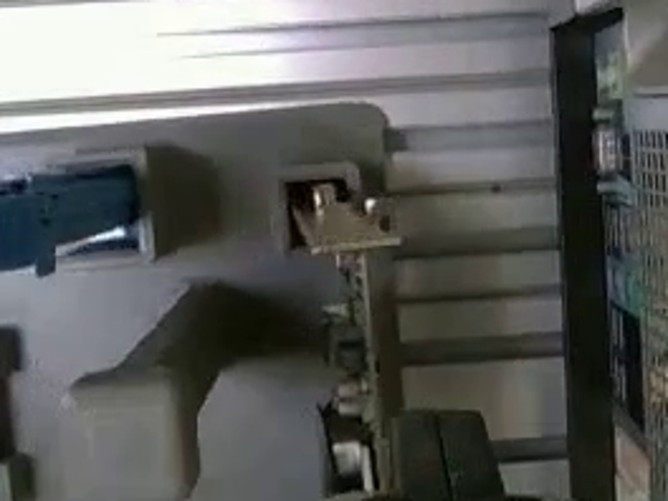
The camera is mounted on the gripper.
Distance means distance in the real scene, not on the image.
Please compute the straight-line distance between point (593, 398) and point (641, 358).
0.046 m

Please compute the straight-line distance between point (646, 482) and point (618, 59).
0.135 m

Please compute the straight-line distance between point (130, 3) and point (170, 487).
0.196 m

Say the depth of point (643, 185).
0.294 m

For this image, determine the depth of point (593, 398).
0.355 m

Which one's nearer, point (618, 59) or point (130, 3)?
point (618, 59)

Please tell me the depth of point (170, 487) as seen from the camera.
0.228 m

